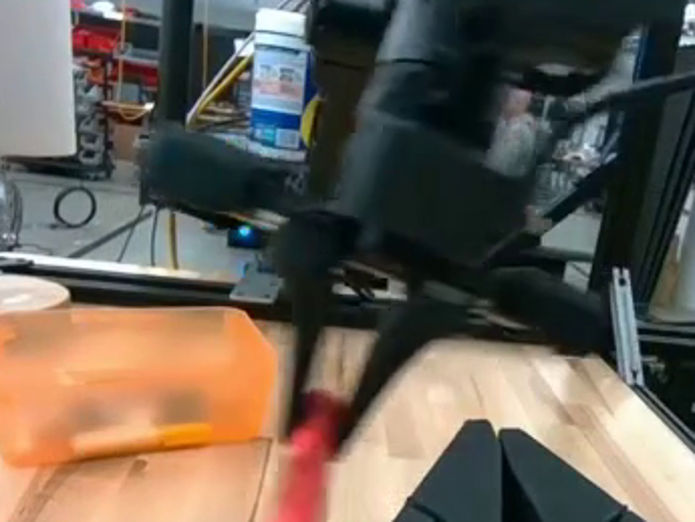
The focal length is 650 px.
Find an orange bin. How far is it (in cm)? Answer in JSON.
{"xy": [109, 381], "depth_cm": 41.9}
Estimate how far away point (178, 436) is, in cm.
44.7
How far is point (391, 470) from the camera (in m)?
0.465
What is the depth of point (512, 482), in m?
0.085
